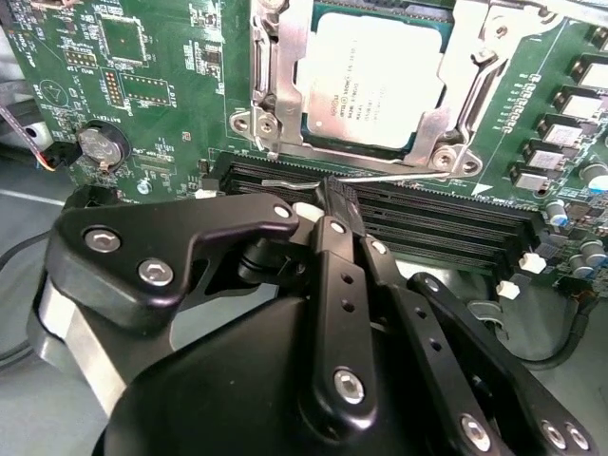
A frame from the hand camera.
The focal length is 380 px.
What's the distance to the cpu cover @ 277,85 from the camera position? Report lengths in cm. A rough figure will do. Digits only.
13
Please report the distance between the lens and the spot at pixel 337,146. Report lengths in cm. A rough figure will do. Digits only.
15
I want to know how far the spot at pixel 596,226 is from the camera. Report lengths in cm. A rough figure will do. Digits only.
16
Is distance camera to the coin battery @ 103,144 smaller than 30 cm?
yes
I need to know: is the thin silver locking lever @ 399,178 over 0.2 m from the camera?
no
